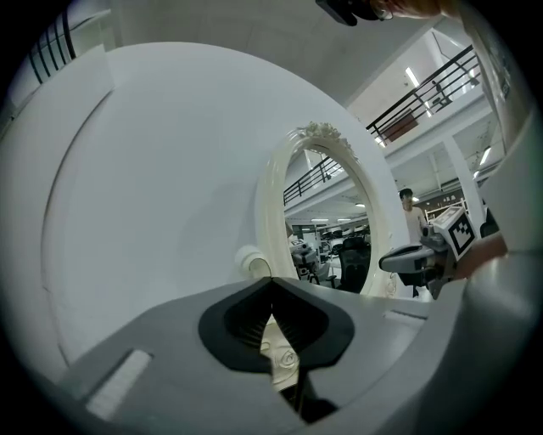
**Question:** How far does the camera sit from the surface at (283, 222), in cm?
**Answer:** 26.0 cm

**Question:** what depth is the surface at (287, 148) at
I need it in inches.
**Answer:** 12.2 in

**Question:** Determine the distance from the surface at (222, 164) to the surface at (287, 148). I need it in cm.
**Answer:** 17.0 cm

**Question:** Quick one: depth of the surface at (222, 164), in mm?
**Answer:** 296 mm

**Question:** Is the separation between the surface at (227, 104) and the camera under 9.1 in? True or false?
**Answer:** False

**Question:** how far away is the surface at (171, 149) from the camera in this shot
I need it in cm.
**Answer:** 25.9 cm

